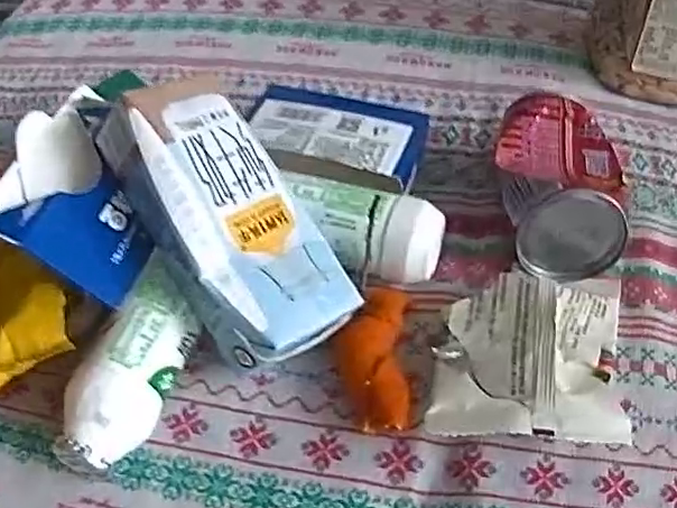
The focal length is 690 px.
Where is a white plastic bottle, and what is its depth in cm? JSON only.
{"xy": [121, 381], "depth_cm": 23.9}
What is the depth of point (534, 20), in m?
0.427
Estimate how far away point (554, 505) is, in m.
0.245
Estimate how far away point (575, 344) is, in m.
0.275
